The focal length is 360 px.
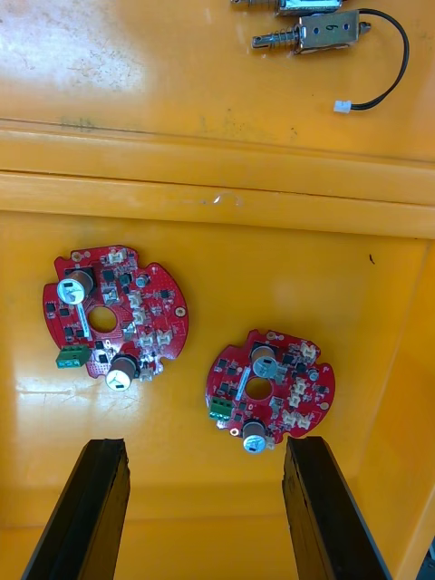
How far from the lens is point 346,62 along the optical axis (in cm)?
19.4

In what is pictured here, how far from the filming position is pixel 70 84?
184mm

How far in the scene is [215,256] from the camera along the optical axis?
22.5 cm

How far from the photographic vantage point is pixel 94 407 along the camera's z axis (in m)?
0.257

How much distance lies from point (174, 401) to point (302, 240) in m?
0.147

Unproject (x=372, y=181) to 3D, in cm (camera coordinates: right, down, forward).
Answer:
(7.0, -4.3, 15.2)

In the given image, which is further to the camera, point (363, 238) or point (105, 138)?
point (363, 238)

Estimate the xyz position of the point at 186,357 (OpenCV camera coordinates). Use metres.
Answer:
(-0.016, 0.053, 0.249)

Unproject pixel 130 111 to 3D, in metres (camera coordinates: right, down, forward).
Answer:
(-0.042, -0.092, 0.191)

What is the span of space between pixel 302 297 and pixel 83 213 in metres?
0.154

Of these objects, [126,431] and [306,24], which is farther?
[126,431]

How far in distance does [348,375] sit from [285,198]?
6.91 inches

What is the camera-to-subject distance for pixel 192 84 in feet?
0.623

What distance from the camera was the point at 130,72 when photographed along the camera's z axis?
0.185 meters

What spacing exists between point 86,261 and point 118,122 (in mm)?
80

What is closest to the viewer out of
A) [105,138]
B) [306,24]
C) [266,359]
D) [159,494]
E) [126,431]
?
[105,138]

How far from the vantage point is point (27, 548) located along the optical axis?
27.9cm

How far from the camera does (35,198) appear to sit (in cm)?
14.1

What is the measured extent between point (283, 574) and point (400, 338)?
0.699ft

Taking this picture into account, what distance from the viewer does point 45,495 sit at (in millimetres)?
283

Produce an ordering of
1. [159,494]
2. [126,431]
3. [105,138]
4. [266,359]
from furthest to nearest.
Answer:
[159,494]
[126,431]
[266,359]
[105,138]

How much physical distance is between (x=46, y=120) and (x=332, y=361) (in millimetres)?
242

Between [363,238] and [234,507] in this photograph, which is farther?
[234,507]
